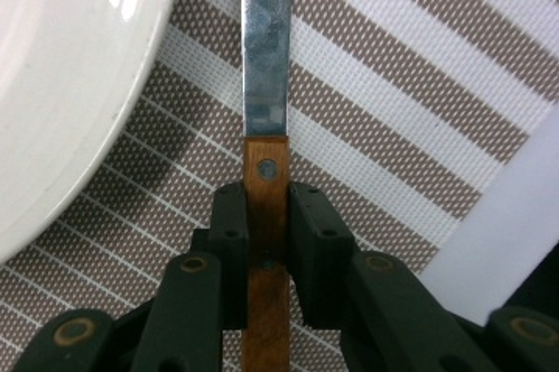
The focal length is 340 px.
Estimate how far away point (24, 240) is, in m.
0.083
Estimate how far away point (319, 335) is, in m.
0.125
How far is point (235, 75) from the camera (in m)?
0.108
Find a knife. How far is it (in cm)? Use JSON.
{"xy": [268, 151], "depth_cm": 8.8}
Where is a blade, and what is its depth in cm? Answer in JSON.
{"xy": [271, 98], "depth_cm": 9.0}
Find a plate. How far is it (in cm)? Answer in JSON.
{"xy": [28, 67], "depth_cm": 9.3}
